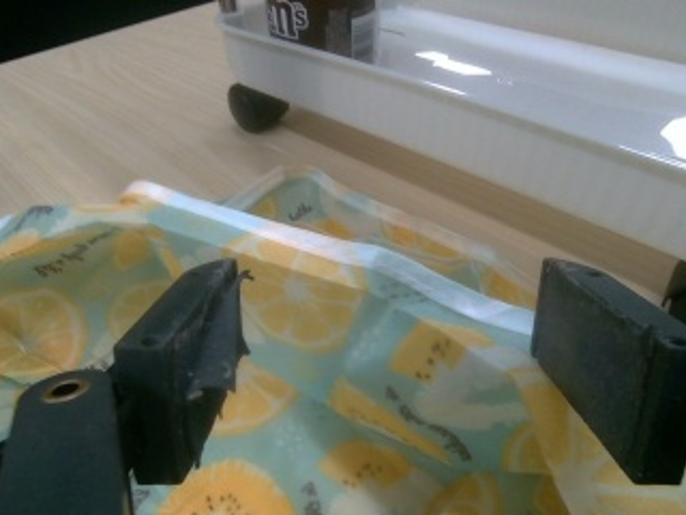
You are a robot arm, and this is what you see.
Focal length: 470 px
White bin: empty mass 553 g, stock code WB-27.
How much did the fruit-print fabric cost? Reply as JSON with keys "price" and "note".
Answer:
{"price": null, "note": "can't tell the price from the photo"}
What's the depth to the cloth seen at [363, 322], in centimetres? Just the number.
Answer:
14.6
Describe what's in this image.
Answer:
A gripper's two black fingers are over a teal fabric item with yellow citrus slices printed on it, on a light wood table with a white plastic bin on dark feet or wheels behind it.
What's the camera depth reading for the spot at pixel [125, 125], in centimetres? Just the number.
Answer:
35.0
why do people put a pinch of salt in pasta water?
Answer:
It seasons the pasta as it cooks, so it tastes less bland.
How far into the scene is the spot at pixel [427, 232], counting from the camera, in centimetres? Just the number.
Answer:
19.9
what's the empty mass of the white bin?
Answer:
The white bin's empty mass is 553 g.
